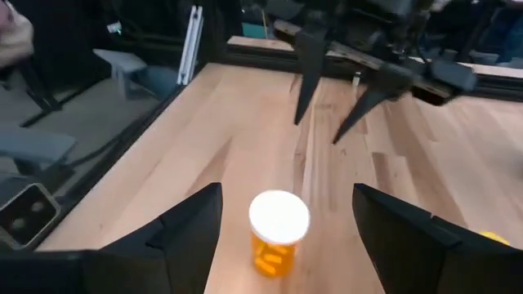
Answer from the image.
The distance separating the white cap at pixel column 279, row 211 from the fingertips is 4 in.
